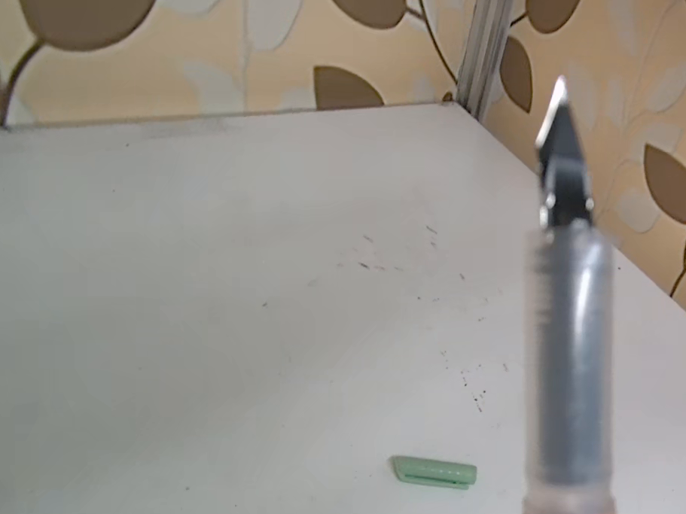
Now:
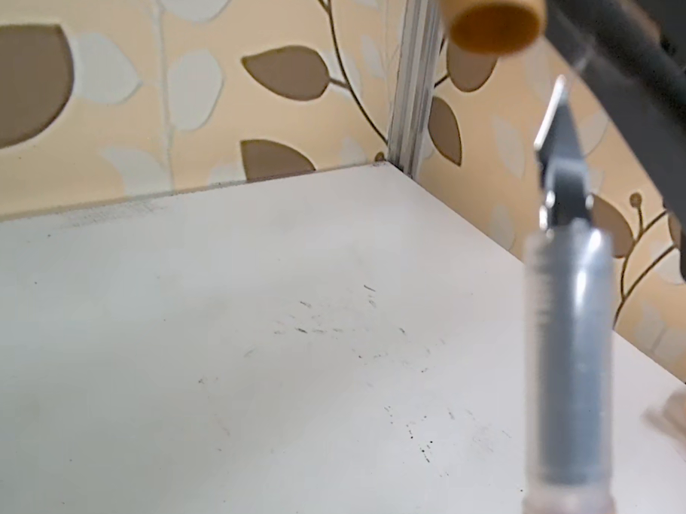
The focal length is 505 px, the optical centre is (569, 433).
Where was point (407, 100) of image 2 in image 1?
[482, 38]
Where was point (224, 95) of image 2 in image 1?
[302, 16]
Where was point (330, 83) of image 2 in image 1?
[407, 13]
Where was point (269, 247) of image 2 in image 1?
[336, 178]
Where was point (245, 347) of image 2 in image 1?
[309, 276]
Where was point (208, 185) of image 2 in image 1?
[280, 109]
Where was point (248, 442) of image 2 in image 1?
[307, 370]
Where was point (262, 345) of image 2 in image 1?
[325, 275]
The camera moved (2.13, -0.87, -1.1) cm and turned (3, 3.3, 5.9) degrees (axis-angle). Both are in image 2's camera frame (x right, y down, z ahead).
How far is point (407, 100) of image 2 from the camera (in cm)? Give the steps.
Match in image 1: (482, 38)
Lens distortion: small, but non-square pixels can throw off triangulation
Depth ≈ 71.9 cm
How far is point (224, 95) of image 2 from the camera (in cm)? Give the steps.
Match in image 1: (302, 16)
Lens distortion: small, but non-square pixels can throw off triangulation
Depth ≈ 53.6 cm
